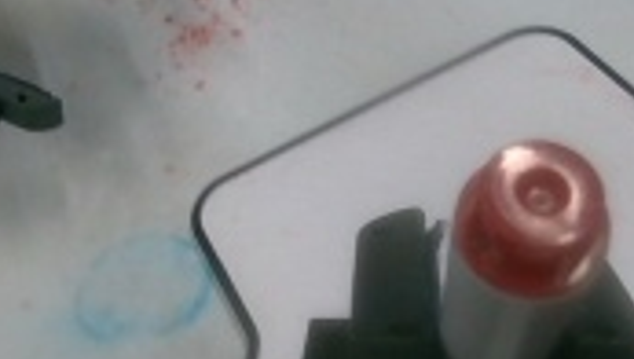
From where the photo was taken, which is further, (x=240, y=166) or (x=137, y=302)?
(x=240, y=166)

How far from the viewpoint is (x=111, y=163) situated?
0.319 m

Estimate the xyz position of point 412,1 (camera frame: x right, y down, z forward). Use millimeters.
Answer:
(41, -75, 345)

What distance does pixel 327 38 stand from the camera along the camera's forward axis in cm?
34.0

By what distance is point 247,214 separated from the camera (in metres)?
0.282

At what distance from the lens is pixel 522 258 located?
6.7 cm

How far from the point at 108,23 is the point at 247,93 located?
0.090 metres

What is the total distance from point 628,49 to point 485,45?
0.055 meters

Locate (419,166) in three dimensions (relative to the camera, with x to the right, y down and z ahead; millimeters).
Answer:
(36, -4, 279)

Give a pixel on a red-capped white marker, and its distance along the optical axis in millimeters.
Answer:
(507,313), 72 millimeters

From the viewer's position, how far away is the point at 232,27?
1.173ft

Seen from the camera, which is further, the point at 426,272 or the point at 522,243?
the point at 426,272

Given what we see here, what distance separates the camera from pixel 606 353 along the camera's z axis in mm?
74

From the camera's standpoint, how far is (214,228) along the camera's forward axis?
0.282 metres

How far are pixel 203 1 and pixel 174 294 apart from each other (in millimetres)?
158

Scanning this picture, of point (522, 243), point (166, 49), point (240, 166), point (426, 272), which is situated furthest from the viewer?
point (166, 49)

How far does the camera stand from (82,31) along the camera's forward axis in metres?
0.378

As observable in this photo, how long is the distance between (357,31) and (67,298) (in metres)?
0.156
